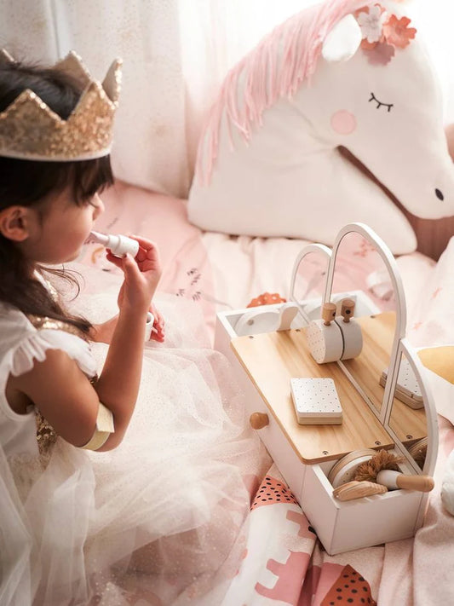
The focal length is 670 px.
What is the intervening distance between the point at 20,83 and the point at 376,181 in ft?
3.54

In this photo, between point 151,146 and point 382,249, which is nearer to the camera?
point 382,249

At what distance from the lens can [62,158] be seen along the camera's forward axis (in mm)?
720

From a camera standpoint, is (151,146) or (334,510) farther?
(151,146)

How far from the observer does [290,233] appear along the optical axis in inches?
64.3

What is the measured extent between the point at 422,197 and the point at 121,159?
2.57ft

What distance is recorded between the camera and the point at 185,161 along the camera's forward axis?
70.6 inches

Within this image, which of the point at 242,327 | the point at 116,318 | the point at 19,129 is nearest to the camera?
the point at 19,129

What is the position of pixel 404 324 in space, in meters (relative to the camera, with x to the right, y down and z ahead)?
(0.25, 0.03, 0.94)

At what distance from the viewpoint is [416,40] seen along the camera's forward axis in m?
1.36

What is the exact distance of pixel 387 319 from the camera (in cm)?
117

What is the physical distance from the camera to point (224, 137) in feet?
5.08

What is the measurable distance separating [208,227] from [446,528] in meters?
0.95

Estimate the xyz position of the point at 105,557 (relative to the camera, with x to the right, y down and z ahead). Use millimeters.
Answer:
(-158, 330, 874)

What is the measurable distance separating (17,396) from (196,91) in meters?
1.12

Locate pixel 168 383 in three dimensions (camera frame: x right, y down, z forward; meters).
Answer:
(-0.09, 0.13, 1.08)

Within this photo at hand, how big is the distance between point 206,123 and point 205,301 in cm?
44

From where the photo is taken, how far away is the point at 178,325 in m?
1.26

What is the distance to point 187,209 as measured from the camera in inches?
66.6

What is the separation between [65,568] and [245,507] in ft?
0.86

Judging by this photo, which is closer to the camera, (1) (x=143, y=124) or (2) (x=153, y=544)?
(2) (x=153, y=544)

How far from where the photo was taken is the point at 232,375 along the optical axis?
122 cm

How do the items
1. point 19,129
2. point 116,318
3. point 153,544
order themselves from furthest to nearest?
point 116,318, point 153,544, point 19,129
